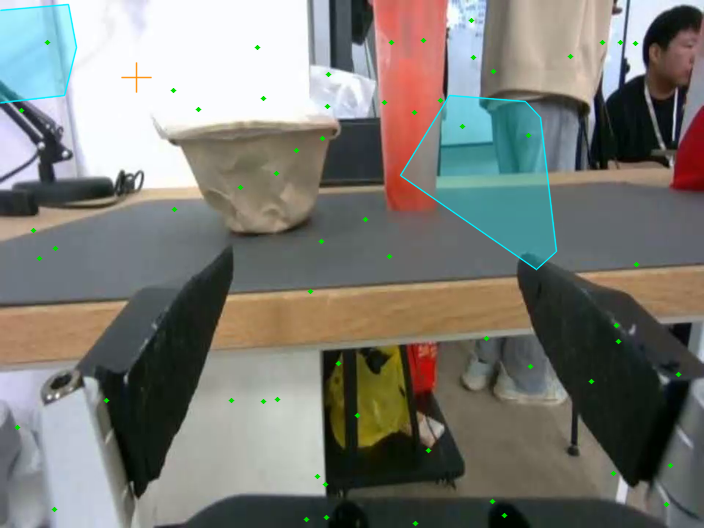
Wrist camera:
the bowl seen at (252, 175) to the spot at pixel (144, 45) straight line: 27 inches.
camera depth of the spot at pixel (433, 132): 15 inches.
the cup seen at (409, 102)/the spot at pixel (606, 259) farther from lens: The cup seen at (409, 102).
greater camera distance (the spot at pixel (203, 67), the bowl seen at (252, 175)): The spot at pixel (203, 67).
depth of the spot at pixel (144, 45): 30 inches.
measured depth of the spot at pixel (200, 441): 38 inches.
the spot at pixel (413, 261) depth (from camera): 9 inches.
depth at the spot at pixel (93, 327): 8 inches.
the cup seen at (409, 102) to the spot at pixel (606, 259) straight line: 8 inches.
